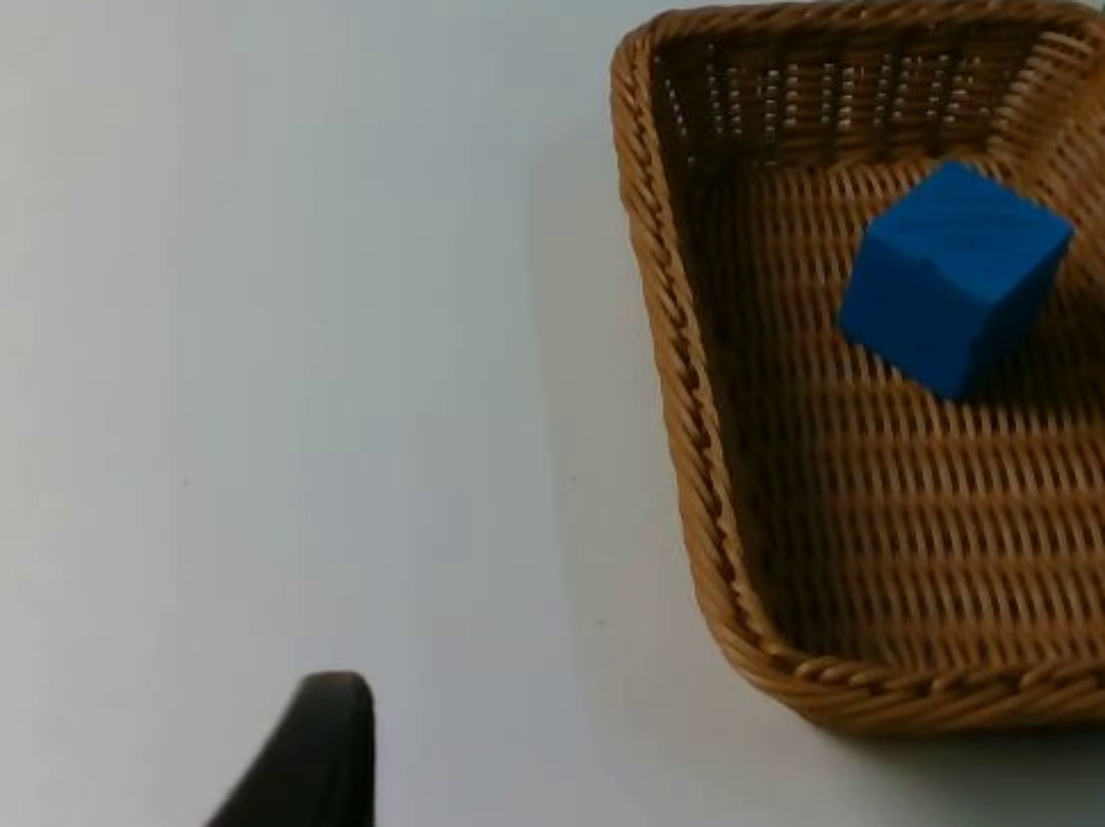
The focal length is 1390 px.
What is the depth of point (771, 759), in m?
0.417
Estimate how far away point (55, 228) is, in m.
0.578
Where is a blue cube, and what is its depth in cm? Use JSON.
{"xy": [953, 276], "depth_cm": 45.8}
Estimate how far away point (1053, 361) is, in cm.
50.5
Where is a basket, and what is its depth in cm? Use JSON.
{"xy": [673, 322], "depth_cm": 44.8}
